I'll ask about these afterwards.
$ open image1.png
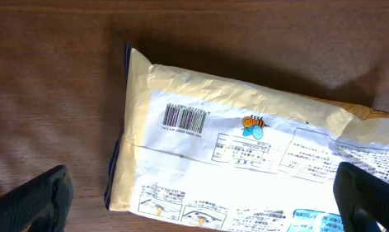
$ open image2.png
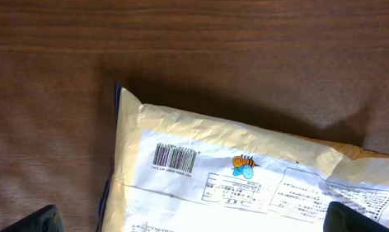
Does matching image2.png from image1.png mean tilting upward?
yes
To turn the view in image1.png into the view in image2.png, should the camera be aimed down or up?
up
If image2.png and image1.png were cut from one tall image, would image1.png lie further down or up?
down
